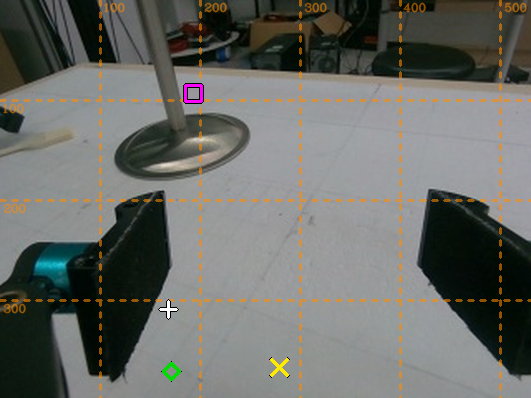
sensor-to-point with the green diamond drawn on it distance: 186 millimeters.
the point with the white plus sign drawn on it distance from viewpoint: 218 millimeters.
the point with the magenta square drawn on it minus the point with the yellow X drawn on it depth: 342 millimeters.
